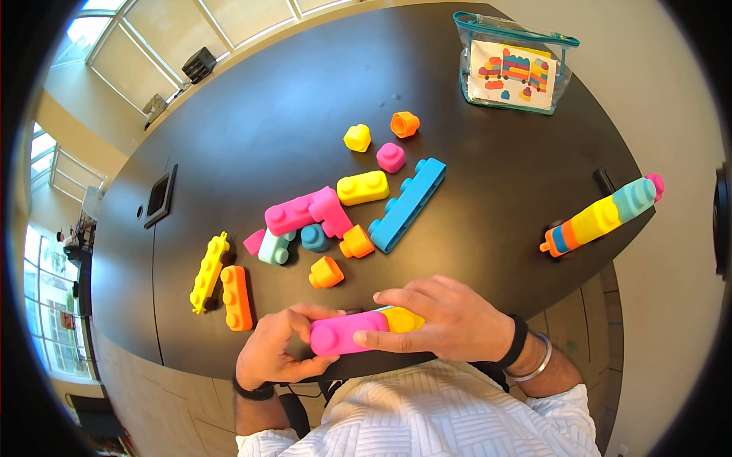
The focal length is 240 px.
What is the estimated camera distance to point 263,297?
407 mm

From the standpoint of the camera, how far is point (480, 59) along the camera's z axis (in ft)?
1.25

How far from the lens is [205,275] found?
413 millimetres

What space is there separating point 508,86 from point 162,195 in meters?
1.07

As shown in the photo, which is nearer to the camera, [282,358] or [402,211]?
[282,358]

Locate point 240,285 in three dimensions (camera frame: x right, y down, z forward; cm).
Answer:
(-26.5, 12.8, 40.6)

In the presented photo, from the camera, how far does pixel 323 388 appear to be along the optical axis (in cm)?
47.9

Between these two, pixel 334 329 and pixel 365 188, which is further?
pixel 365 188

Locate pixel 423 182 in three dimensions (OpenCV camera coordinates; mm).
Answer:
(83, -64, 373)

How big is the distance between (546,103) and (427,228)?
0.44m

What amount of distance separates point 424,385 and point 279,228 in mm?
353

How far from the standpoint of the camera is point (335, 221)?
0.37 meters

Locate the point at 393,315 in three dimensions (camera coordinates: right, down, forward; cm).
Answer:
(2.5, 11.1, 26.1)

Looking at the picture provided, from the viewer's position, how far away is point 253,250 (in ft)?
1.32

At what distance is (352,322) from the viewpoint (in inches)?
9.11

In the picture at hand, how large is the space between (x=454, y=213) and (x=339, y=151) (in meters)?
0.27

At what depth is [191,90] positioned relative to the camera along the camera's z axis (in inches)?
63.20

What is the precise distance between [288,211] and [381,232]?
0.528ft

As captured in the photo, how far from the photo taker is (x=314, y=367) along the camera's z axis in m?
0.23

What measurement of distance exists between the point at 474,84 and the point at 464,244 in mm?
356
